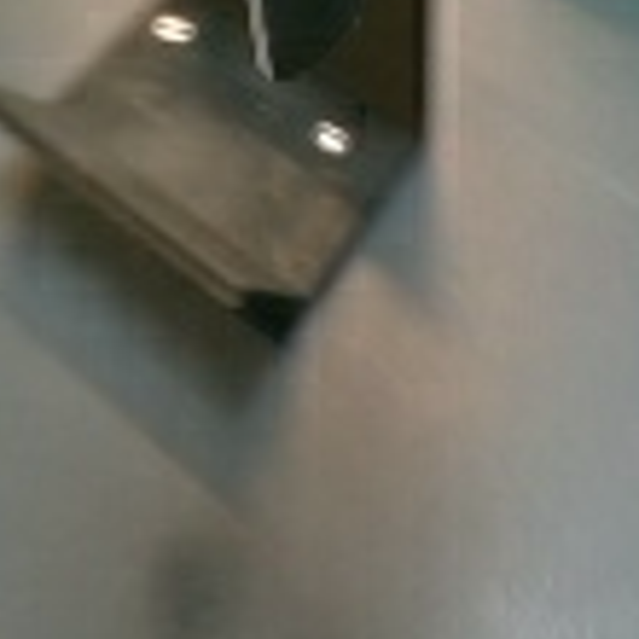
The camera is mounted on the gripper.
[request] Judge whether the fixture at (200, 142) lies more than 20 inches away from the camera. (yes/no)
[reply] no
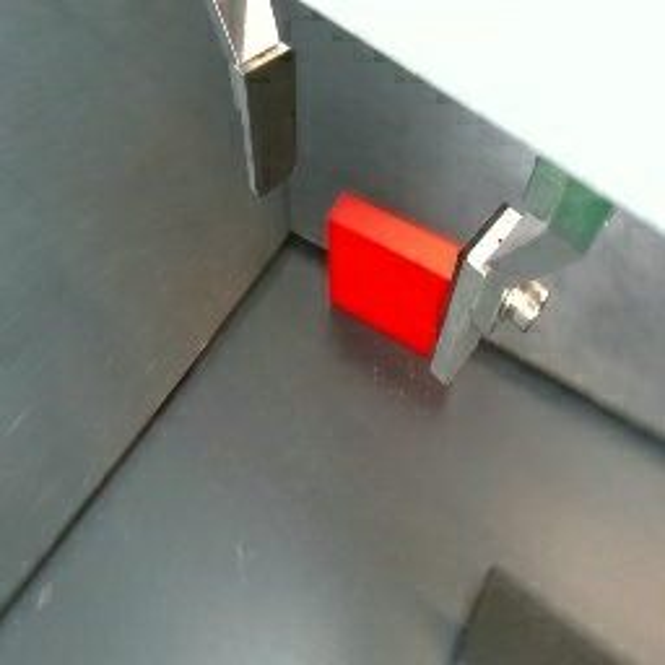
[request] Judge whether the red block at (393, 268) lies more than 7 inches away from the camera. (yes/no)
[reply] yes
